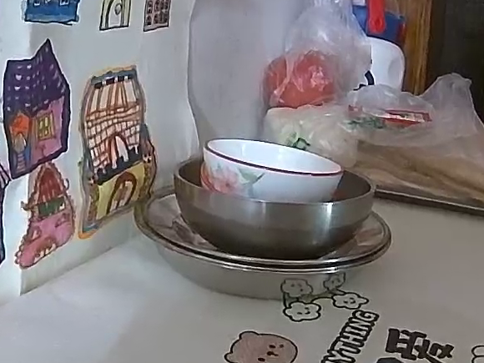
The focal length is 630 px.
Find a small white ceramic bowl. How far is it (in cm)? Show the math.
Position in the image: (243, 168)
Edges: (202, 160), (338, 183)
Size in pixels = sqrt((338 - 202)^2 + (183 - 160)^2) = 138 px
Real size ≈ 8.3 cm
Distance from the camera = focal length * real size / size in pixels = 630 * 8.3 / 138 = 37.9 cm
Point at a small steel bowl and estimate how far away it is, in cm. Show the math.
Position in the image: (248, 228)
Edges: (179, 203), (365, 219)
Size in pixels = sqrt((365 - 179)^2 + (219 - 203)^2) = 187 px
Real size ≈ 11.3 cm
Distance from the camera = focal length * real size / size in pixels = 630 * 11.3 / 187 = 38.1 cm
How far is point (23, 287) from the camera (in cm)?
35.2
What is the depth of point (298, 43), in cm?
61.4
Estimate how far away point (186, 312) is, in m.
0.339
